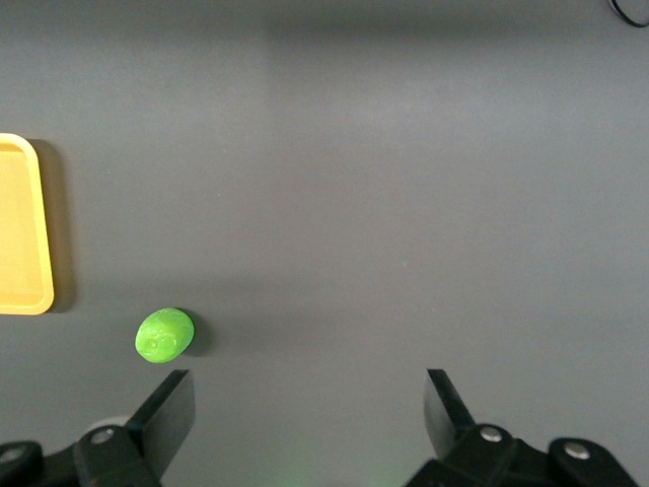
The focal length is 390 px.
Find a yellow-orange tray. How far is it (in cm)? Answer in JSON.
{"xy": [25, 268], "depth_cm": 60.1}
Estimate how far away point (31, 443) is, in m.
0.103
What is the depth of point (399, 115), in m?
0.546
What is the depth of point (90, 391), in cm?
64.2
